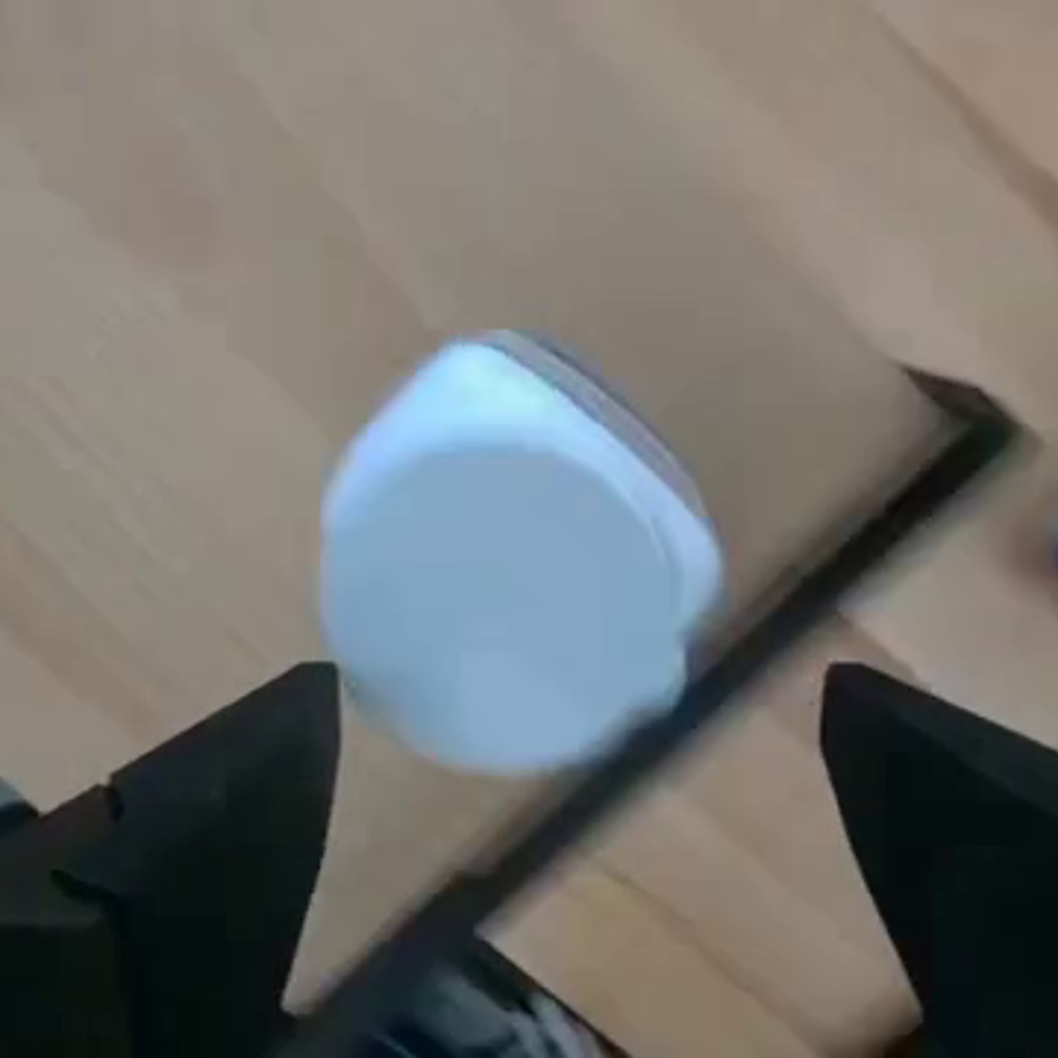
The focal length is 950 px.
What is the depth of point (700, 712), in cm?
15.4
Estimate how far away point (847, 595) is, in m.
0.148
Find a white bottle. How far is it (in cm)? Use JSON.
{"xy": [518, 562], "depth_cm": 9.4}
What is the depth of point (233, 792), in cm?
7.5
